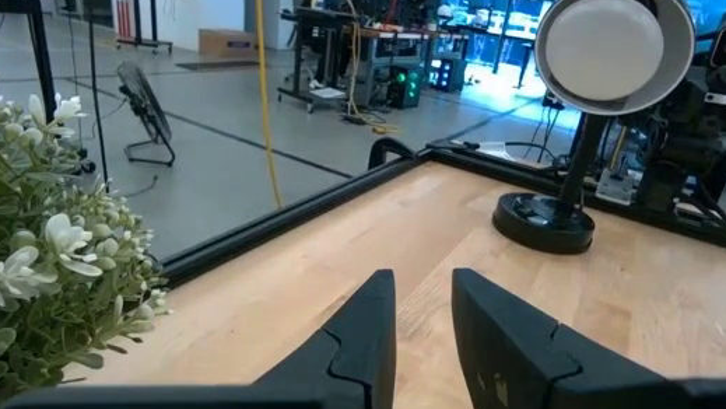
Pixel (x=532, y=202) closer than 300mm to the lens? (yes/no) no
Need to know the nearer one: pixel (x=418, y=383) or pixel (x=660, y=90). pixel (x=418, y=383)
If I'm looking through this camera, how far away is pixel (x=160, y=172)? around 2707mm
